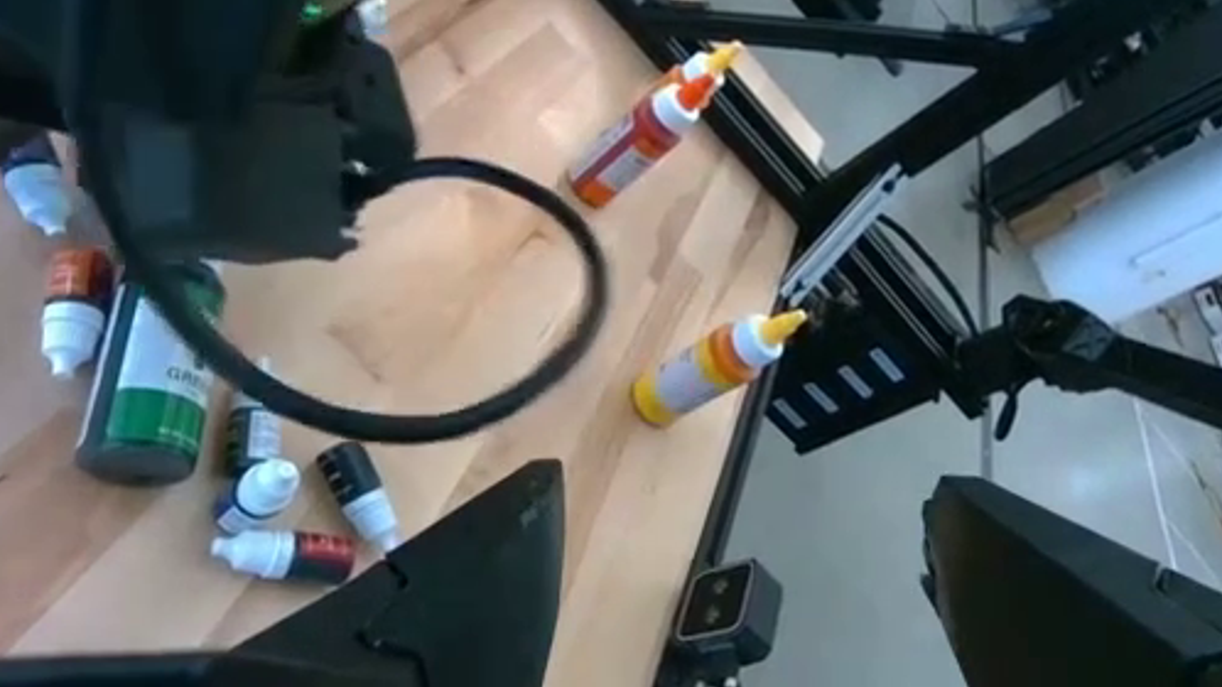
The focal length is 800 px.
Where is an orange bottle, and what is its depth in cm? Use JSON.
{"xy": [651, 131], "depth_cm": 47.8}
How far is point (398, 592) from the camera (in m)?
0.07
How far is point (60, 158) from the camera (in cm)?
30.4
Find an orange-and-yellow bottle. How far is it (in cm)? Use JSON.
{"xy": [720, 364], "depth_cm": 44.1}
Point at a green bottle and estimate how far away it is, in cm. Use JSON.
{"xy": [143, 428], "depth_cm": 25.8}
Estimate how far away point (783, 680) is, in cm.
162.3
